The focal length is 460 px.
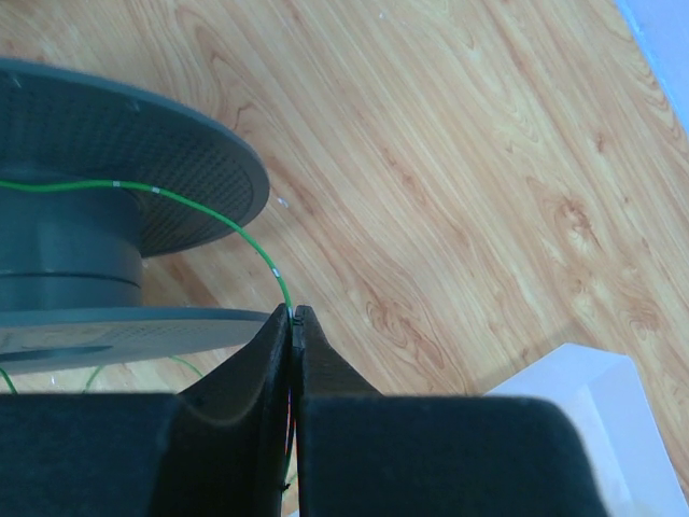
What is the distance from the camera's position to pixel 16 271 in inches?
5.78

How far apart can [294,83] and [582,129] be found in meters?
0.257

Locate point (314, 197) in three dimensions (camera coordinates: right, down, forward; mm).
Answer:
(-22, -45, 339)

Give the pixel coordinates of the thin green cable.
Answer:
(131, 185)

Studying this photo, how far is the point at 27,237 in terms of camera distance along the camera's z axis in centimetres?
15.0

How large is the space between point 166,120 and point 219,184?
52 mm

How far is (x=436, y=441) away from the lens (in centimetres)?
3.2

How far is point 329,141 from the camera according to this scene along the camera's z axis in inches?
13.46

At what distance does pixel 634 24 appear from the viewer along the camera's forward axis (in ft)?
1.399

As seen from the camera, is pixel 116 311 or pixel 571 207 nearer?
pixel 116 311

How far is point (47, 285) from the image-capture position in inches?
5.97

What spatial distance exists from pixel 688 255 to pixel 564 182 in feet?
0.508

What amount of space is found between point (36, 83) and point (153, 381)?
23.5 centimetres

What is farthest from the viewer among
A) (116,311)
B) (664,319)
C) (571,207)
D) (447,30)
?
(664,319)

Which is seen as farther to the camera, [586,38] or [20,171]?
[586,38]

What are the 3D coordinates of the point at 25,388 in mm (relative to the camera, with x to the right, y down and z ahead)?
(-203, 83, 280)

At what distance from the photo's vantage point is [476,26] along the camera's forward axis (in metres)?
0.380

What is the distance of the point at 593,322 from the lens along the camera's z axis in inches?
16.52
